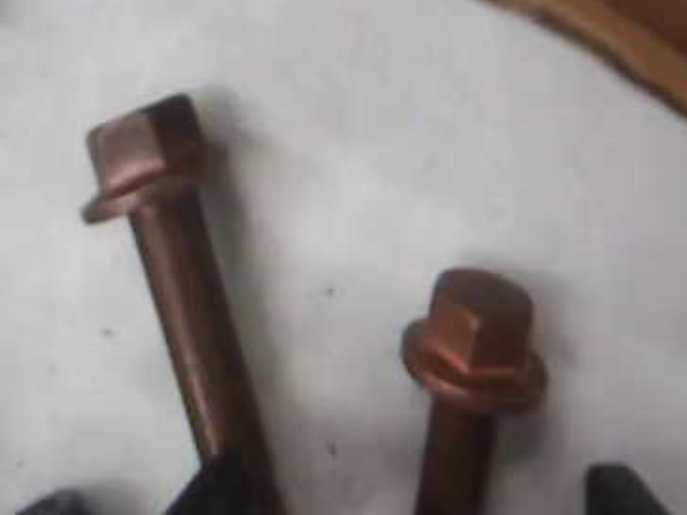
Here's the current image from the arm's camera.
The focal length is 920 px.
From the camera's point of view, is the surface at [680, 366] more than 60mm away? (Y/N) -> Y
Estimate depth: the surface at [459, 378]. Tell me briefly. -> Roughly 114mm.
What's the spatial distance between the bolt at [450, 478] and the surface at [459, 378]? Tell me briefly. -> That's roughly 16mm.
From where this photo was taken, how far away is the bolt at [450, 478]? Tell me briefly. -> Maybe 123mm.
The surface at [680, 366] is how far from the surface at [74, 344]? Tell me briefly. -> Roughly 86mm in a straight line.
